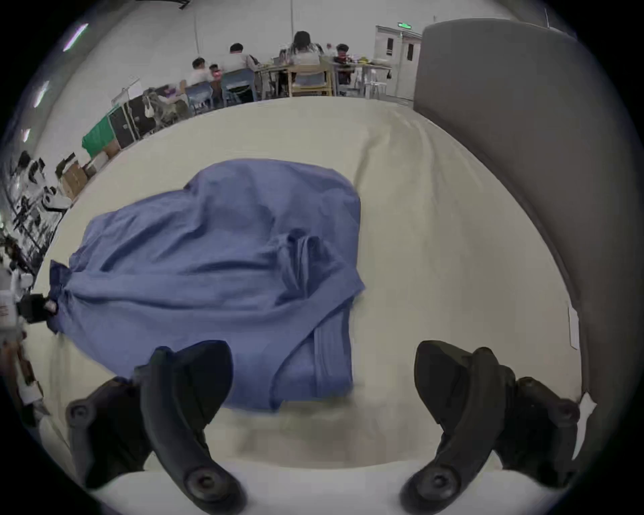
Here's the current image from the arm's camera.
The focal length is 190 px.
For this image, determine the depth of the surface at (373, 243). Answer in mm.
About 211 millimetres
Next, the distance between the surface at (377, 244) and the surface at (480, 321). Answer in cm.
About 15.0 centimetres
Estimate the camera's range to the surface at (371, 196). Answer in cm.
About 25.7 centimetres
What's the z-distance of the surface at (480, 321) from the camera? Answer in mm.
About 155 millimetres
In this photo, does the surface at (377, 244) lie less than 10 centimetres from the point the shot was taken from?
No
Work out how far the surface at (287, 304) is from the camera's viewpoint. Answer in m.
About 0.161 metres
